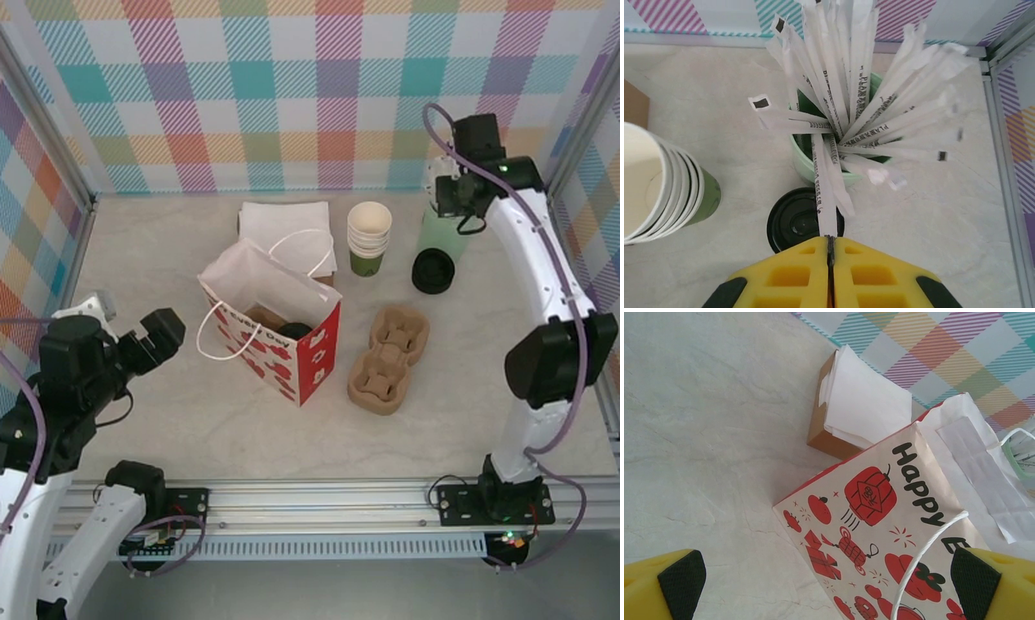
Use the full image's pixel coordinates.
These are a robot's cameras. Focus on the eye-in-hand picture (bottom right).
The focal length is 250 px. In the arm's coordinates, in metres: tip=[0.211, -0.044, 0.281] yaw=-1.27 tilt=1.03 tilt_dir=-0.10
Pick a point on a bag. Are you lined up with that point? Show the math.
Bag: pixel (881, 504)
Spot straight below the gripper: (703, 581)
Error right in the image ≈ 0.098 m
Error up in the image ≈ 0.056 m
Image right, in the arm's axes = (cos(yaw), sin(yaw)) = (cos(-1.27), sin(-1.27)) = (0.296, -0.955)
Image up, in the arm's axes = (-sin(yaw), cos(yaw)) = (0.955, 0.296)
Move = error right × image right + error up × image up = 0.098 × (0.296, -0.955) + 0.056 × (0.955, 0.296) = (0.082, -0.077) m
New position = tip + move = (0.211, -0.044) + (0.082, -0.077) = (0.293, -0.121) m
Distance to move = √(0.082² + (-0.077)²) = 0.112 m
Lined up (within 0.02 m)? 0.112 ≥ 0.02, so no
